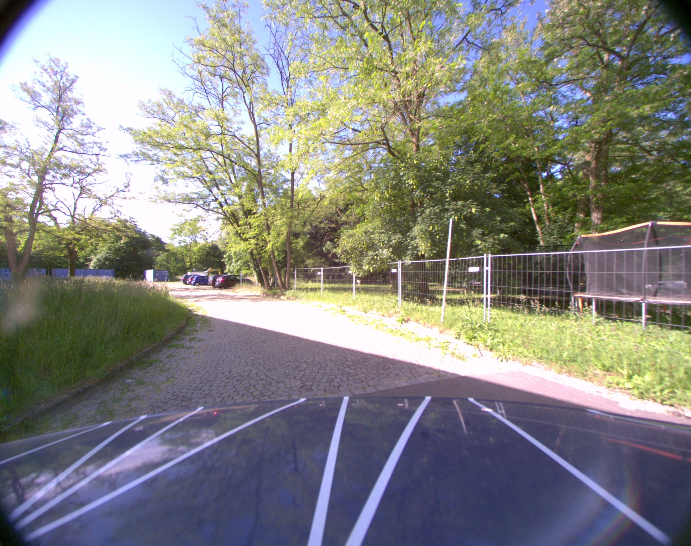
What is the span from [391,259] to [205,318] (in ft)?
25.7

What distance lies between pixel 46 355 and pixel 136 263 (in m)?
70.6

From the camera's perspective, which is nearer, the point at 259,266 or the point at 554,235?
the point at 554,235

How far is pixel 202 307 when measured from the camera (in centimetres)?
1324

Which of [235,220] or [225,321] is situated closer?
[225,321]

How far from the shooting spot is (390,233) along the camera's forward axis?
9500 mm

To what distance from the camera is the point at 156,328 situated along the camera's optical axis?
650 centimetres

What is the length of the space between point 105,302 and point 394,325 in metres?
7.50

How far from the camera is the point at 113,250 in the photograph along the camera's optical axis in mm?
53854

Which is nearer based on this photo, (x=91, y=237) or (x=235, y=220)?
(x=235, y=220)

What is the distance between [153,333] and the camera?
5949 millimetres

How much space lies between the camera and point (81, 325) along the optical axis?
175 inches

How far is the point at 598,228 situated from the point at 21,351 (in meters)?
19.0

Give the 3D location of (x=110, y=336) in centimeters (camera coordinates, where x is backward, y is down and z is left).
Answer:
(-482, 121, 470)

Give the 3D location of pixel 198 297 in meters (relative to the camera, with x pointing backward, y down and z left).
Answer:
(-18.50, 1.69, 11.29)

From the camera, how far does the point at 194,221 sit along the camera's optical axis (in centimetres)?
1891

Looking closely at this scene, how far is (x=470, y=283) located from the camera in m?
8.70

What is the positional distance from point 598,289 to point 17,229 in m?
27.6

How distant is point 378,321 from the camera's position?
8613 mm

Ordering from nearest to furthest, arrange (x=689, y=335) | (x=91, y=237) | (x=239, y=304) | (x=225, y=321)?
(x=689, y=335) → (x=225, y=321) → (x=239, y=304) → (x=91, y=237)

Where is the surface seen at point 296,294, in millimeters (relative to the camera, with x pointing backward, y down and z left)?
(-16892, 1292, 3512)

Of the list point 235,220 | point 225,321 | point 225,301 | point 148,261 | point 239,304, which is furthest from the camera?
point 148,261

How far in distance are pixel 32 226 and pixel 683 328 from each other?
31.8 metres
